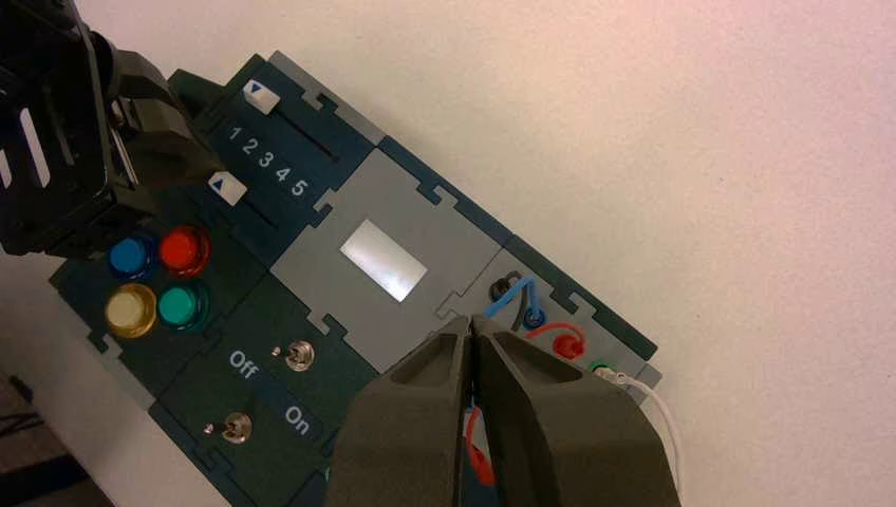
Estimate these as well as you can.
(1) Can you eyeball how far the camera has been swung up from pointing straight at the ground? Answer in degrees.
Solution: 11
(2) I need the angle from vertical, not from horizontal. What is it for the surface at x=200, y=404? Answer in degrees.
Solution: 89
